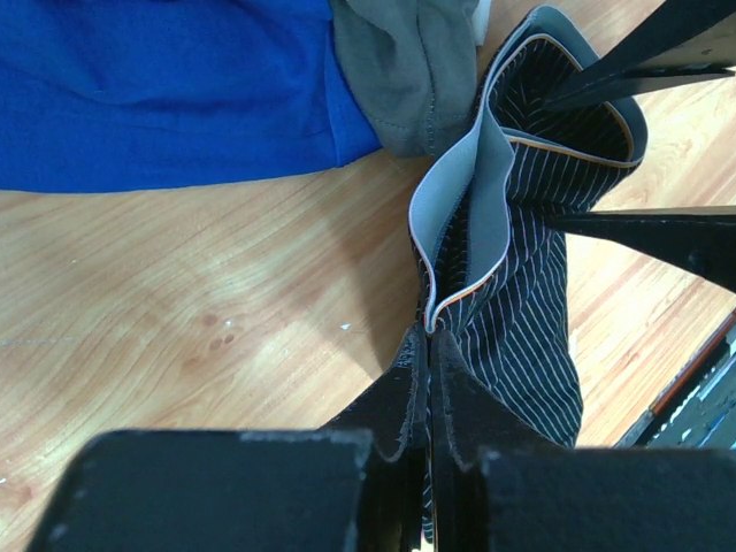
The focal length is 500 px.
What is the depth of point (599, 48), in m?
0.263
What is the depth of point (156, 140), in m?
0.166
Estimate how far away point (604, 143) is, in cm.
22.3
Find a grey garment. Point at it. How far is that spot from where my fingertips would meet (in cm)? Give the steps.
Where the fingertips would meet: pixel (429, 339), depth: about 14.9 cm
Grey garment: pixel (403, 40), depth: about 15.6 cm
Ahead = object depth - fingertip depth = 15.6 - 14.9 = 0.7 cm
Right of the fingertips: about -0.8 cm
Down from the fingertips: about -9.3 cm
Distance = sqrt(ahead^2 + right^2 + down^2) = sqrt(0.7^2 + (-0.8)^2 + (-9.3)^2) = 9.4 cm
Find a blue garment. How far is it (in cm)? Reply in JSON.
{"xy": [108, 94], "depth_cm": 14.6}
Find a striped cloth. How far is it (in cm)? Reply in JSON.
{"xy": [535, 163], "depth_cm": 20.9}
